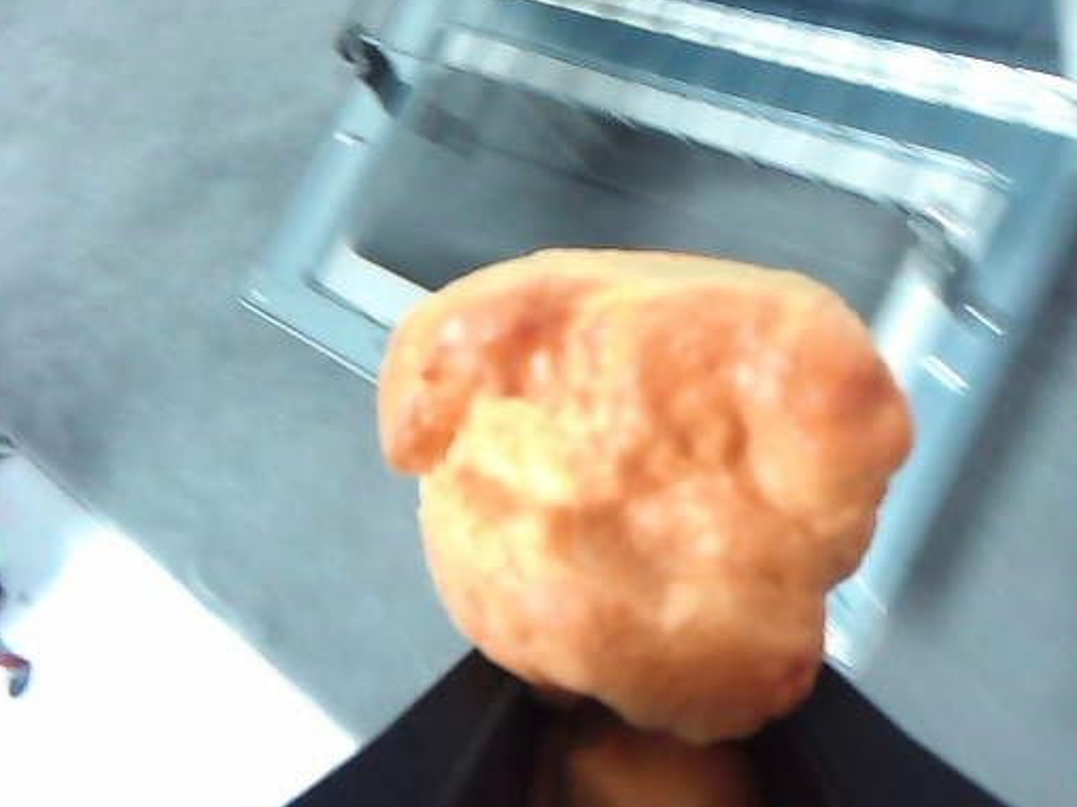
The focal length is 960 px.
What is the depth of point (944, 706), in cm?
29.1
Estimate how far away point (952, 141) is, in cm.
30.6
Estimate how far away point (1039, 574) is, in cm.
29.0
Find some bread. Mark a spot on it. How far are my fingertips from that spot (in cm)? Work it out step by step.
Where the fingertips would meet: at (642, 624), depth ~ 12.3 cm
Bread: at (657, 440), depth ~ 8.2 cm
Forward = object depth - fingertip depth = 8.2 - 12.3 = -4.1 cm
Right of the fingertips ~ 0.1 cm
Down from the fingertips ~ -2.6 cm
Total distance = sqrt(forward**2 + right**2 + down**2) = sqrt((-4.1)**2 + 0.1**2 + (-2.6)**2) = 4.9 cm
